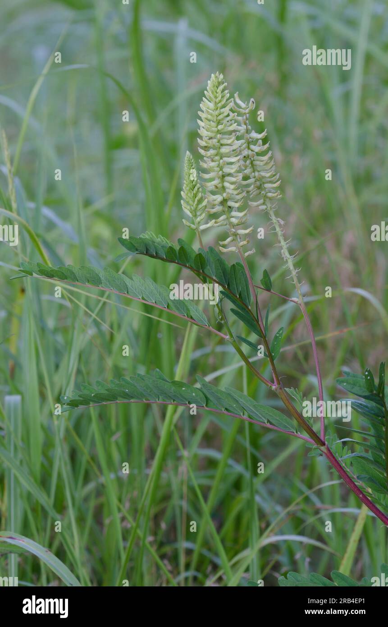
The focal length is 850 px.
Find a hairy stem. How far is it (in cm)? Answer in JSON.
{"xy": [301, 304], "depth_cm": 50.9}
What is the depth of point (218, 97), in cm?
47.2
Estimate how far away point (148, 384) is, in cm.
50.4
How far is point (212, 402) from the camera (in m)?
0.515
